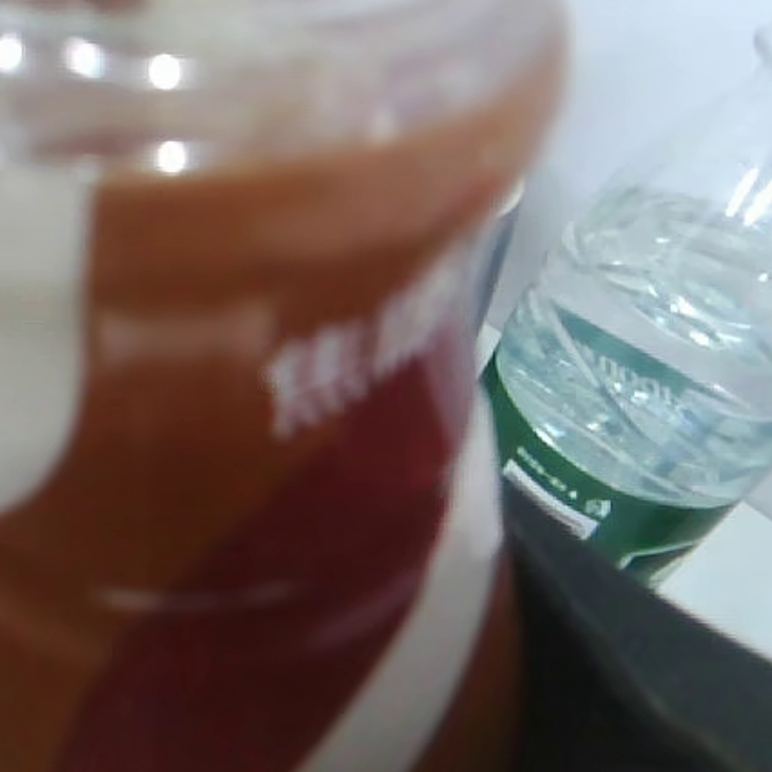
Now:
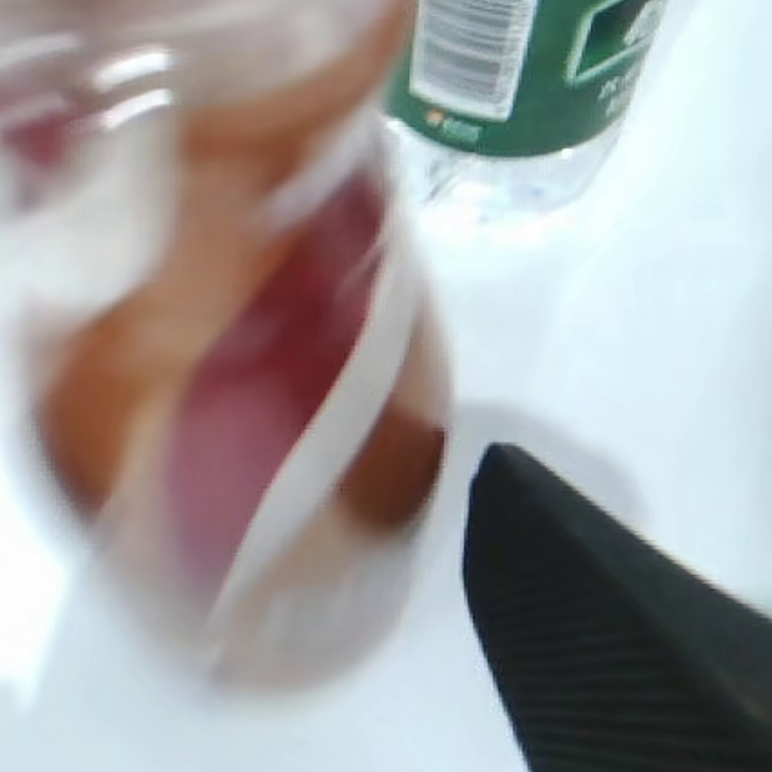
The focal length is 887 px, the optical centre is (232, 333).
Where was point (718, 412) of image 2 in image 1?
out of view
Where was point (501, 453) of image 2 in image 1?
on the gripper
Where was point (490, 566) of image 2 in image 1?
on the gripper
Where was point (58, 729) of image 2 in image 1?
out of view
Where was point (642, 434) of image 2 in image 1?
out of view
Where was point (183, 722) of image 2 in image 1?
out of view
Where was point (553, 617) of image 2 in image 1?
on the gripper
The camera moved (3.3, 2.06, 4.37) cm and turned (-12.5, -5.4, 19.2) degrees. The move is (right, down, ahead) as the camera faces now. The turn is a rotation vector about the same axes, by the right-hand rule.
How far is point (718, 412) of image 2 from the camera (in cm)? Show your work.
Same point in image 1: out of view, so can't triangulate
Depth by eye ≈ 15.6 cm
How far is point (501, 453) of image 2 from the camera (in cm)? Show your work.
Same point in image 1: it moves with the camera, so can't triangulate
Depth by eye ≈ 11.4 cm
